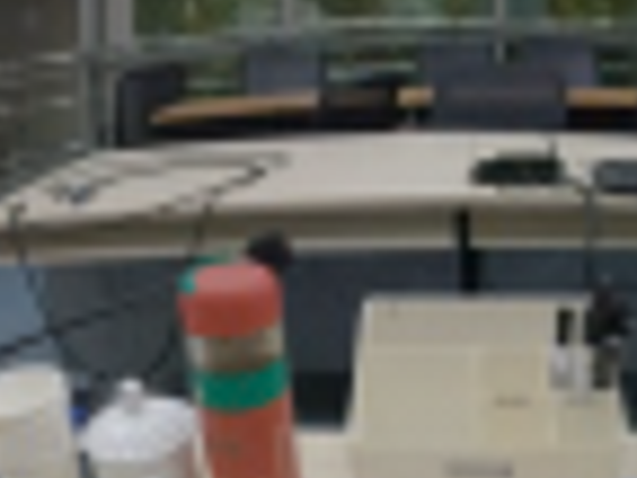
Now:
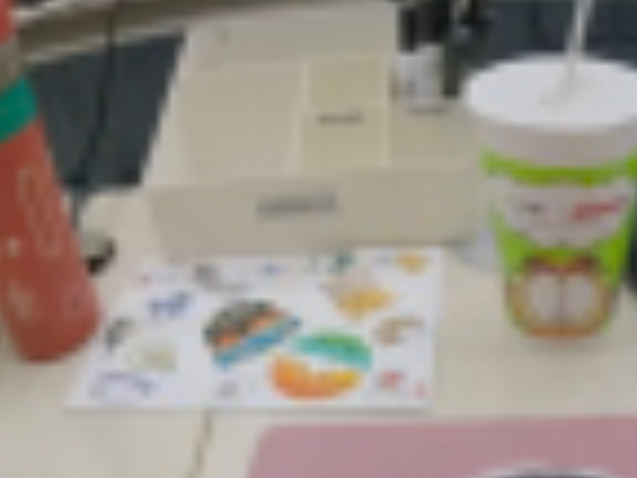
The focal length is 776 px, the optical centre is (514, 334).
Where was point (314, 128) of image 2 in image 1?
[490, 409]
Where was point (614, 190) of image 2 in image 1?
out of view
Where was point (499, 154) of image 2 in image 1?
out of view
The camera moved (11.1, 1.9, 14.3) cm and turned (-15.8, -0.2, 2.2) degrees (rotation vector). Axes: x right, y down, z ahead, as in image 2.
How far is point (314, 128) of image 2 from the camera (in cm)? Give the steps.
In image 1: (490, 409)
Lens distortion: too large to triangulate
Estimated depth ≈ 48.9 cm
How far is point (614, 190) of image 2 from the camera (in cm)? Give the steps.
In image 1: out of view, so can't triangulate
Estimated depth ≈ 34.9 cm
